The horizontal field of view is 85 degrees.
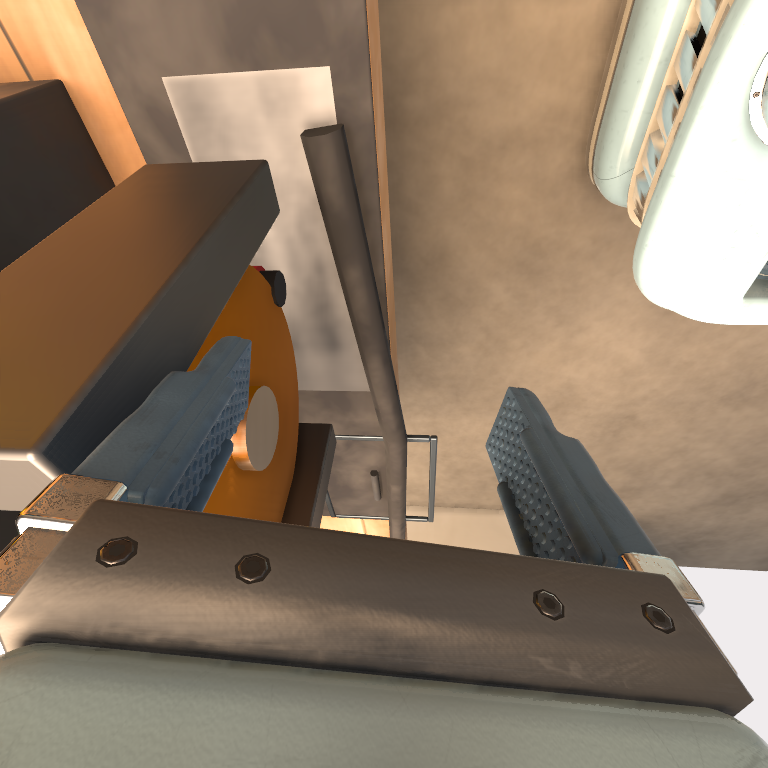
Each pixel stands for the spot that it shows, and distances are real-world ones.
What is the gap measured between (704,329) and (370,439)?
1.28 meters

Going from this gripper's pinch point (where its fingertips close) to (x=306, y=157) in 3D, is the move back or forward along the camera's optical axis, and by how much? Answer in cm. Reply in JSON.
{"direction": "forward", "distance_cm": 9.3}

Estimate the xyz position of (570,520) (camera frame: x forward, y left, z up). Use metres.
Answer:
(0.097, -0.043, -0.032)

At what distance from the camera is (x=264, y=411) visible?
0.22 metres

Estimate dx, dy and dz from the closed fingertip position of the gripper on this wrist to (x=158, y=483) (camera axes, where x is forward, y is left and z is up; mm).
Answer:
(-73, 41, -15)

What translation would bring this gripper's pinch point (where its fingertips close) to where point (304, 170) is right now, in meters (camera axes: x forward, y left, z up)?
(0.109, 0.048, 0.140)

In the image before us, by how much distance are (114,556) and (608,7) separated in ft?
3.62

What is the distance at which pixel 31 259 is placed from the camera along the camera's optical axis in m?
0.13

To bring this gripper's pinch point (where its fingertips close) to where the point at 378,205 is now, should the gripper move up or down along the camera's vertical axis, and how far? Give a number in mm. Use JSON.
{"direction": "up", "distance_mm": 123}

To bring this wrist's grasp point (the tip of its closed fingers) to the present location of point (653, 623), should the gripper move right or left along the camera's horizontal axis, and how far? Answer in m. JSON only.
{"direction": "right", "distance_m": 0.043}

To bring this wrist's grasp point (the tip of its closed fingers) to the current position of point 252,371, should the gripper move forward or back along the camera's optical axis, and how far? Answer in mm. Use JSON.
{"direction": "forward", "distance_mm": 67}

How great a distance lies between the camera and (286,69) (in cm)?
22.5

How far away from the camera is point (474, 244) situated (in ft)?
3.66

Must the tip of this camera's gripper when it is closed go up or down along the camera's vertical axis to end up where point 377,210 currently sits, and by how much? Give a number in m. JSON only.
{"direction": "up", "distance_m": 0.120}

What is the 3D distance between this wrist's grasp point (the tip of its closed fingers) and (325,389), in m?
0.26

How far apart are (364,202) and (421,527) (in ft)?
6.62

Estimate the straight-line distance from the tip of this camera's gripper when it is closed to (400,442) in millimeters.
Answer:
289

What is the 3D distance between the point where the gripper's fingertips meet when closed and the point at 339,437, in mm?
317

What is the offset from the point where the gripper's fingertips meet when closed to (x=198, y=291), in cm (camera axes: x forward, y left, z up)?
(-2.2, 5.6, 3.4)

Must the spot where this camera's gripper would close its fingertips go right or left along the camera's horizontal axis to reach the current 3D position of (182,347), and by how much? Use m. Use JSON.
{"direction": "left", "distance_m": 0.057}
